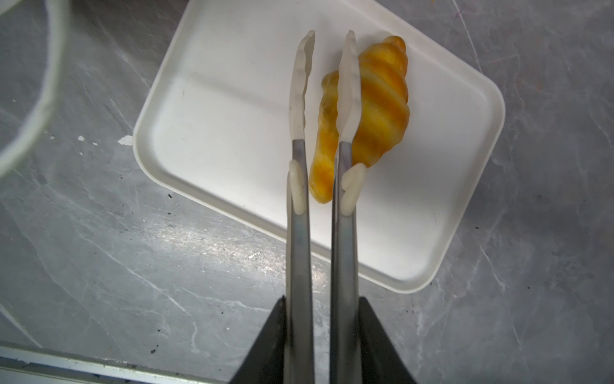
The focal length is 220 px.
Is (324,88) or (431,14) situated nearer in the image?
(324,88)

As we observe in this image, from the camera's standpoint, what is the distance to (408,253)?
0.750ft

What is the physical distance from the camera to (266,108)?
0.199 m

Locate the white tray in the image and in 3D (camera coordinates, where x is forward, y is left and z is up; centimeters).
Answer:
(216, 99), at (19.3, 9.4, 7.2)

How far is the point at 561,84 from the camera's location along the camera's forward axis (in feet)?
0.797

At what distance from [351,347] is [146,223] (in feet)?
0.698

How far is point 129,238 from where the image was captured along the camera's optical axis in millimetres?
195

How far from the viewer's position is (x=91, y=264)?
193mm

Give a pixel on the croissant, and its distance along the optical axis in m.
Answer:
(372, 109), 0.159 m

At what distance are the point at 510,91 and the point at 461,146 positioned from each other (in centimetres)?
8.3

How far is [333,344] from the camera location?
0.076 meters

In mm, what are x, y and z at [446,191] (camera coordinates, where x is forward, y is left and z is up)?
(229, -133, -6)

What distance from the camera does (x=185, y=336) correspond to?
20.8 cm

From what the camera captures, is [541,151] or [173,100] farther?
[541,151]

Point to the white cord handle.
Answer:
(50, 90)

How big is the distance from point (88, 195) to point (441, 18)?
0.369 m

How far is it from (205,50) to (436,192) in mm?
255

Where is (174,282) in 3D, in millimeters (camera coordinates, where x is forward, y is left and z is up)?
(203, 139, -87)

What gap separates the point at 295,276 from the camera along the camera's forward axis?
8.3 centimetres

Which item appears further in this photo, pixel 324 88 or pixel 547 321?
pixel 547 321
